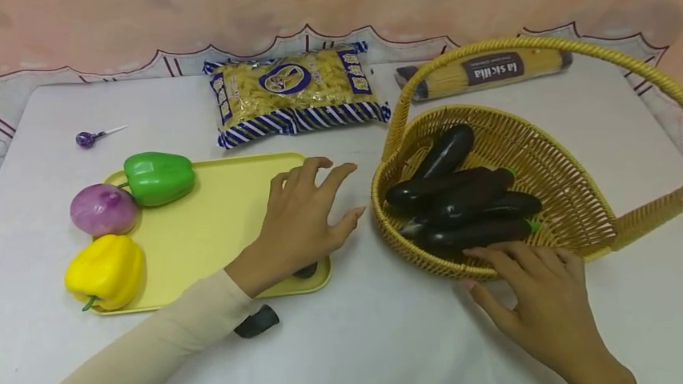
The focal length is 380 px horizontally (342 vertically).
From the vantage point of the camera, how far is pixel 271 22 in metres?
0.551

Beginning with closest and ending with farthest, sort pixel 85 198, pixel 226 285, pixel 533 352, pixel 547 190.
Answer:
1. pixel 226 285
2. pixel 533 352
3. pixel 85 198
4. pixel 547 190

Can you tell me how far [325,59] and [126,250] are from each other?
0.418 meters

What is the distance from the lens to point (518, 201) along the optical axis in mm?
512

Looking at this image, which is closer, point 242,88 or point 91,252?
point 91,252

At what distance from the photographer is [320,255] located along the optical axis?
0.395 m

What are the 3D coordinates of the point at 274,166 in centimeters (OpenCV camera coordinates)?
(-9.8, -4.1, 55.0)

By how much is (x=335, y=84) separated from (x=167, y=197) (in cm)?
30.4

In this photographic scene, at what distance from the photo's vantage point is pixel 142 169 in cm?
46.4

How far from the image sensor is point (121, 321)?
0.441 metres

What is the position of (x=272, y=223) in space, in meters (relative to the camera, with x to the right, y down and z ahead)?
(-0.070, 0.036, 0.388)

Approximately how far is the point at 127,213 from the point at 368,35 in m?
0.479

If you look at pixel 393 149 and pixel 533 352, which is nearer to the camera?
pixel 533 352

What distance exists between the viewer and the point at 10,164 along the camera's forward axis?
0.523 metres

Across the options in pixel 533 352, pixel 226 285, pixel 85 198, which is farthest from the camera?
pixel 85 198

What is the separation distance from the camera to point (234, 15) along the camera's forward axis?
52.4 cm

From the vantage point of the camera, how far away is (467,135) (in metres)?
0.539

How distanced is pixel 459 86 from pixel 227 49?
375 mm

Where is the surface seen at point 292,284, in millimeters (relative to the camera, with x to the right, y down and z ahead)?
(-61, 127, 480)

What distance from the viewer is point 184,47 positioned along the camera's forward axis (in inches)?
22.38

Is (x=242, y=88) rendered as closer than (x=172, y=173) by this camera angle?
No

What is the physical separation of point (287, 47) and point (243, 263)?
1.338 feet

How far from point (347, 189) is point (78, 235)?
1.254ft
